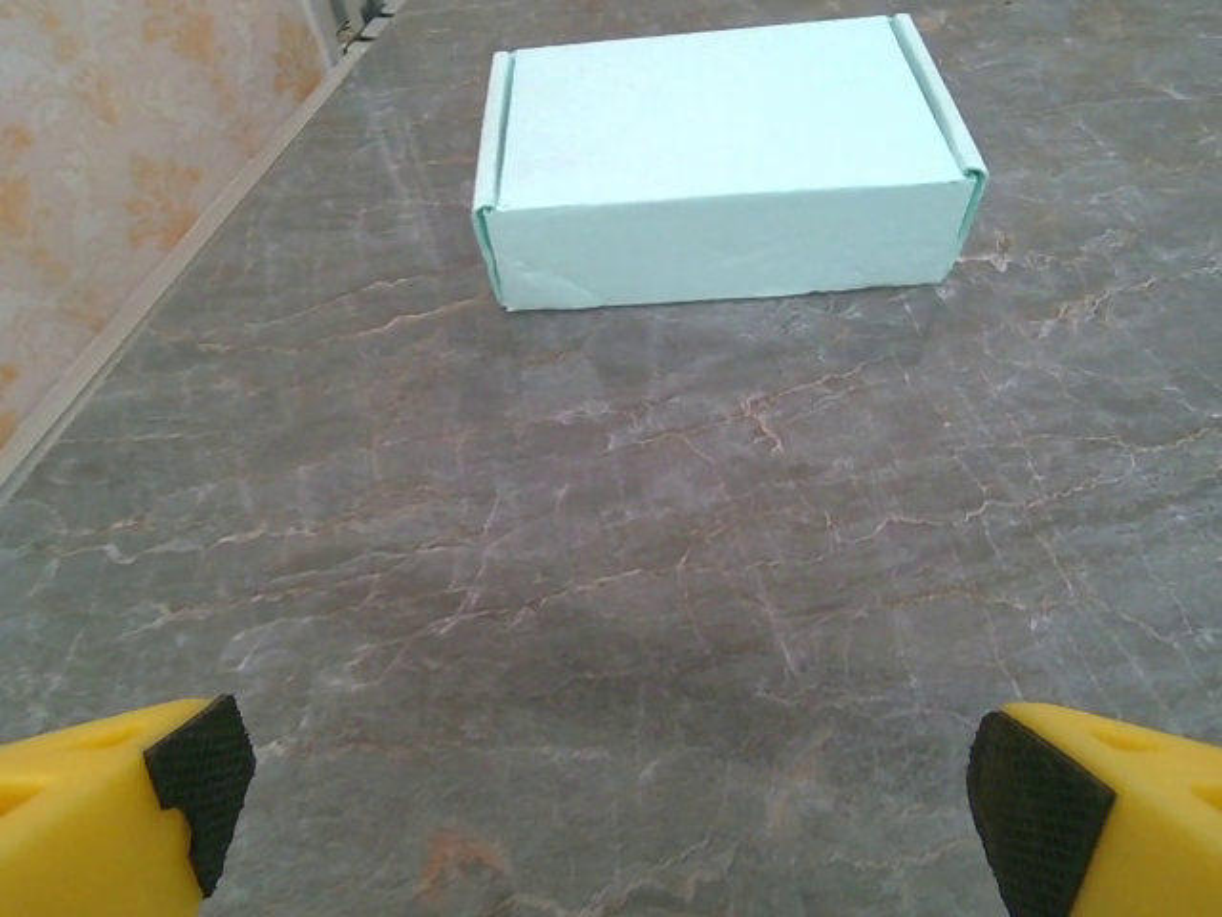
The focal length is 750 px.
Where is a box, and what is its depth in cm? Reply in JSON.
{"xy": [778, 161], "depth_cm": 23.1}
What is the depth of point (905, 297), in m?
0.251
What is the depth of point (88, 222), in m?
0.329
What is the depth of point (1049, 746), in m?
0.079
